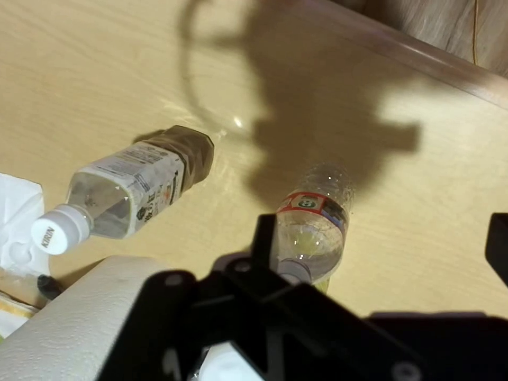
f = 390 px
At the same distance, could all of the slim brown-bottomed bottle at 130,184 be captured in a frame sized to just contain the white cap at 59,230?
no
If both were moved onto an empty tray, which would take up less of its surface, the slim brown-bottomed bottle at 130,184 or the white cap at 59,230?
the white cap
